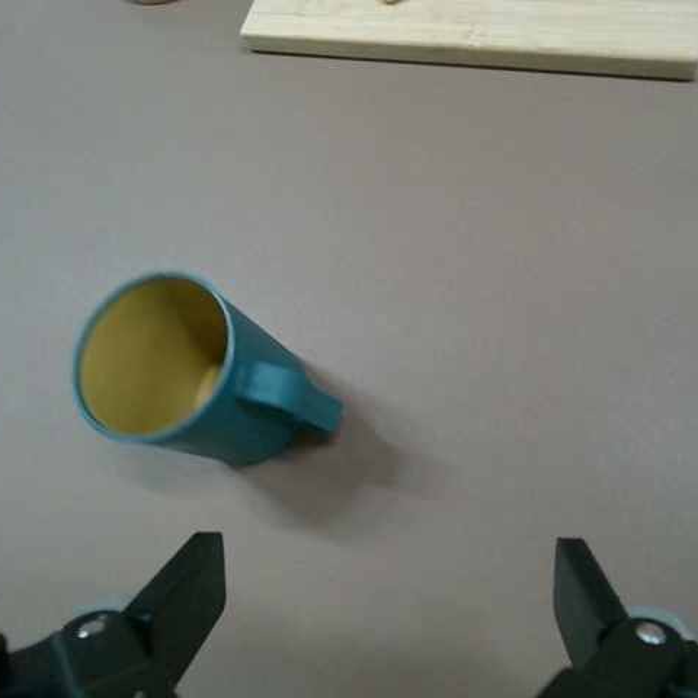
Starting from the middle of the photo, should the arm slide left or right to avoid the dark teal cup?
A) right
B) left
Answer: A)
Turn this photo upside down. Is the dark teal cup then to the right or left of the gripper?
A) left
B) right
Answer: B)
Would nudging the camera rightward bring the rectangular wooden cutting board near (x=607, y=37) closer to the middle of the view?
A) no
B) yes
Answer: B)
